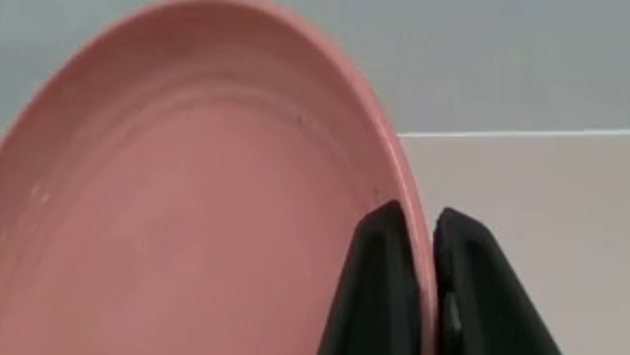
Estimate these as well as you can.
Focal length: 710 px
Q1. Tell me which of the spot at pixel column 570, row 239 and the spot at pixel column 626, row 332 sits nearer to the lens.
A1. The spot at pixel column 626, row 332

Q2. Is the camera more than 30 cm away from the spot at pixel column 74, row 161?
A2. No

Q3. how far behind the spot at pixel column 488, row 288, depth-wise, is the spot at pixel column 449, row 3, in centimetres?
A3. 60.6 cm

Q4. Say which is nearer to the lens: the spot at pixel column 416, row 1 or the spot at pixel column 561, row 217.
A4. The spot at pixel column 561, row 217

